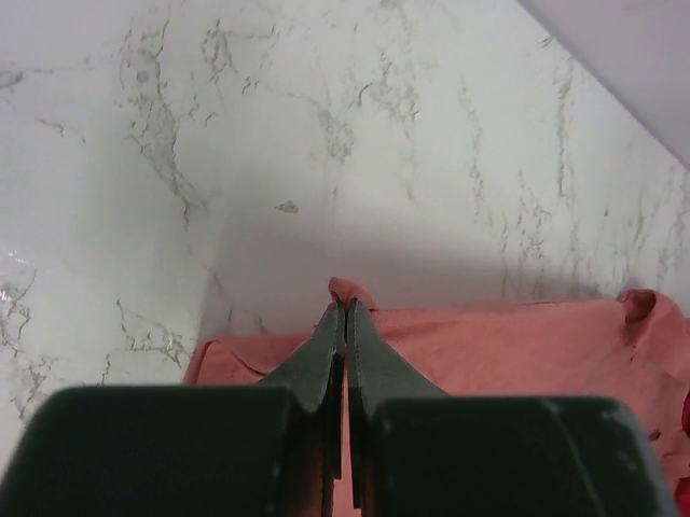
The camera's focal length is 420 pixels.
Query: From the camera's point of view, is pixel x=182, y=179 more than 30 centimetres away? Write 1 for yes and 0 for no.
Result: 0
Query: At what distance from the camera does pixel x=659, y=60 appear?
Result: 29.6 centimetres
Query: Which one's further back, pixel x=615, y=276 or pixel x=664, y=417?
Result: pixel x=664, y=417
